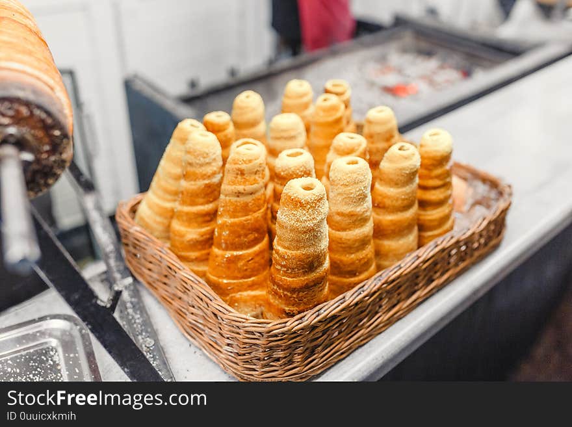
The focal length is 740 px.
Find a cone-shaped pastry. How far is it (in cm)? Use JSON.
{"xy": [242, 231], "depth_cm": 88.3}
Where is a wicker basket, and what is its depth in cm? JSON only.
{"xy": [324, 320], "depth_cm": 84.8}
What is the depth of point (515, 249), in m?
1.113
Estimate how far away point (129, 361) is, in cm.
82.8
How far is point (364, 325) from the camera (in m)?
0.925
